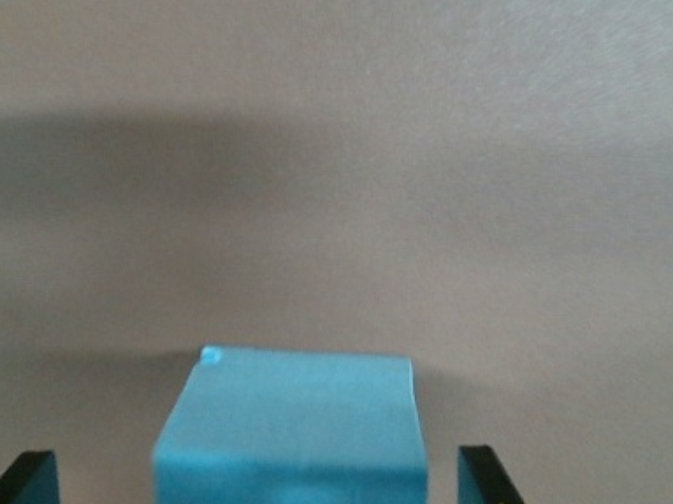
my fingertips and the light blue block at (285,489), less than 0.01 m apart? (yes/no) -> No.
